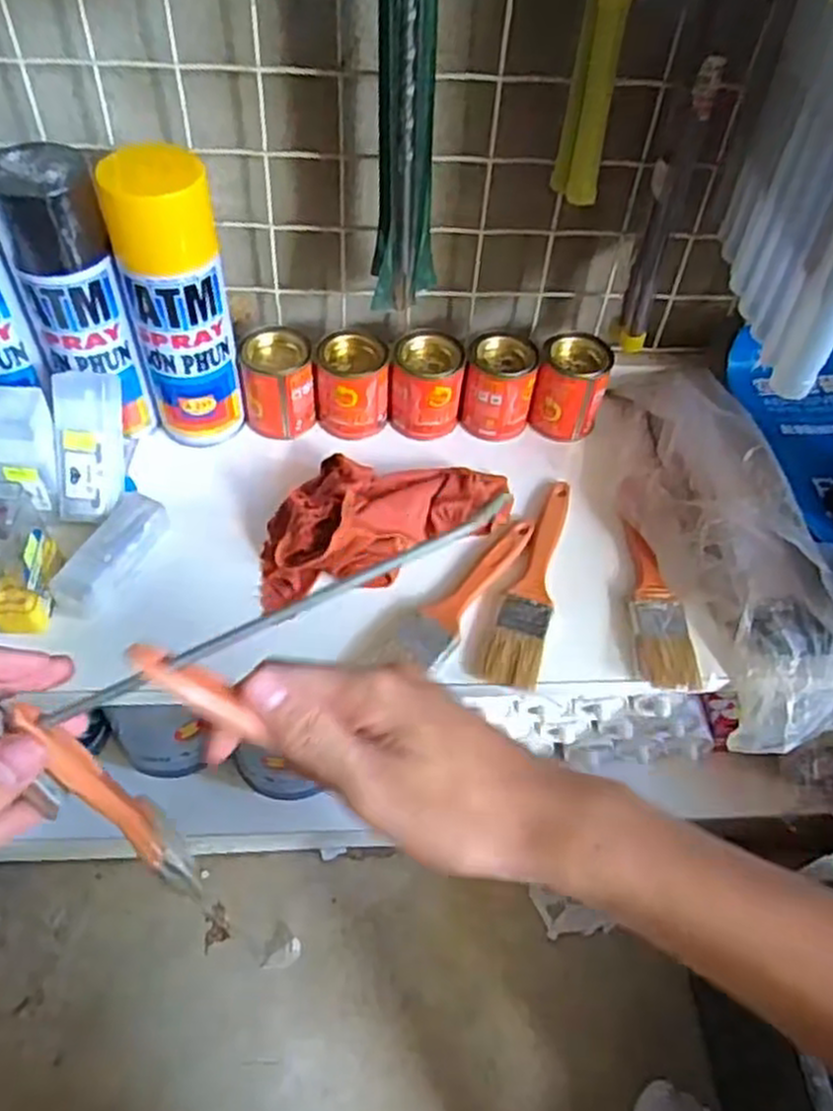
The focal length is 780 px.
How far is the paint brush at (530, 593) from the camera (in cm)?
54.1
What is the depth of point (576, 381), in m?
0.592
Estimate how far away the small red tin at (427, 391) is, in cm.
60.9
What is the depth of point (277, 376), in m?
0.575
